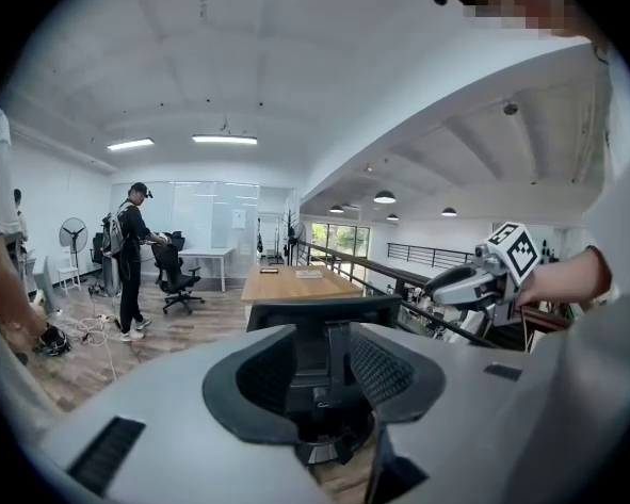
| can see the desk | Y. |
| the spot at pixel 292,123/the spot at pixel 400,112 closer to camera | spot at pixel 400,112 |
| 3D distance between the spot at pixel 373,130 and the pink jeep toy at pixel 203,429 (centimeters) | No pink jeep toy in this image. |
